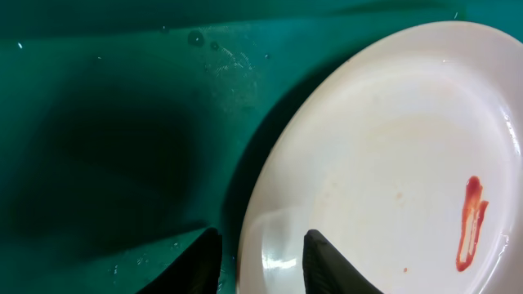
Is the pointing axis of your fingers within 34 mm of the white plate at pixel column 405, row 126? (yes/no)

No

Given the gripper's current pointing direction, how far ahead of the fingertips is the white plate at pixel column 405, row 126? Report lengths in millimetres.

37 mm more.

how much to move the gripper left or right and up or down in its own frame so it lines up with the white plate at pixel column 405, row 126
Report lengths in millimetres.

It's 63 mm to the right and 30 mm up.

